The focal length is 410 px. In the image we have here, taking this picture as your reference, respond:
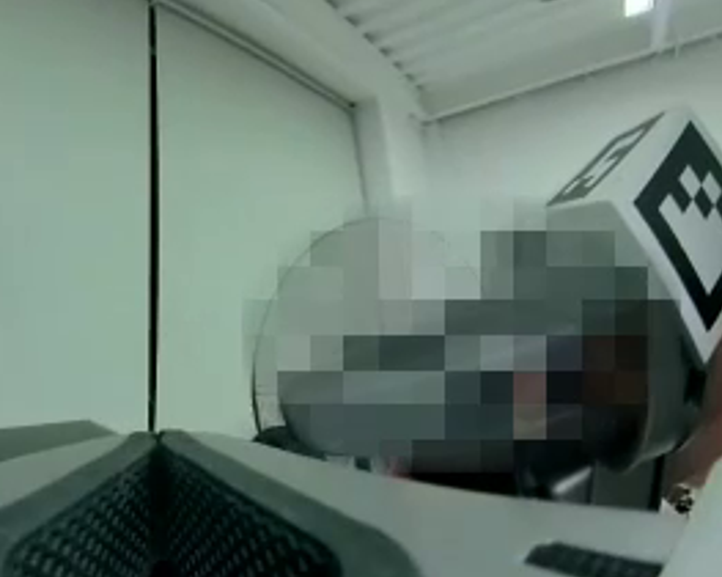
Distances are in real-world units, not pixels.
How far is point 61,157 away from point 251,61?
115.1cm

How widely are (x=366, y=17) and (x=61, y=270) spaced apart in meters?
2.13

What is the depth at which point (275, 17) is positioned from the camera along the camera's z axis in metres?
1.66

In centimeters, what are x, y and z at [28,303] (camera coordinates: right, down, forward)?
(-82.6, 6.1, 82.8)

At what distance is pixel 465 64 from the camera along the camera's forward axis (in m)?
2.83

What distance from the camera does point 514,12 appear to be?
2.30m

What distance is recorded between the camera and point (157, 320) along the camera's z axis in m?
1.22

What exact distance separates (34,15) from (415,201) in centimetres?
235.7

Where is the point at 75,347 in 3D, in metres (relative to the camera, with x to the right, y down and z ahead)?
(-0.757, 0.187, 0.953)

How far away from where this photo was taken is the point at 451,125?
3.19m

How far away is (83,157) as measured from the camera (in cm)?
98.3

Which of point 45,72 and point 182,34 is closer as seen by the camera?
point 45,72

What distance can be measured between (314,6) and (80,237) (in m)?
1.69

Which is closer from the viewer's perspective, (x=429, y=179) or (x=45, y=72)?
(x=45, y=72)

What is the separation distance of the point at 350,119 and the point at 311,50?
0.66 metres

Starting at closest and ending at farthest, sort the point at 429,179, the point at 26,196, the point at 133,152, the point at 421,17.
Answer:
1. the point at 26,196
2. the point at 133,152
3. the point at 421,17
4. the point at 429,179

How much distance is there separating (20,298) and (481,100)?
10.118ft

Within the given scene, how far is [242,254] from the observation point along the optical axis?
5.224 feet

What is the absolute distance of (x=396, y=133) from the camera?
2.77 m

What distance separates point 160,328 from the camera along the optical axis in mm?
1222

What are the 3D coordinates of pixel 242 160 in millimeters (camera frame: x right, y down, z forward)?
(-458, -531, 1636)

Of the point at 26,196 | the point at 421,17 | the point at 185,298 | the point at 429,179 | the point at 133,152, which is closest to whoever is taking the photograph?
the point at 26,196

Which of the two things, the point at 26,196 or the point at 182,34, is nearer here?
the point at 26,196
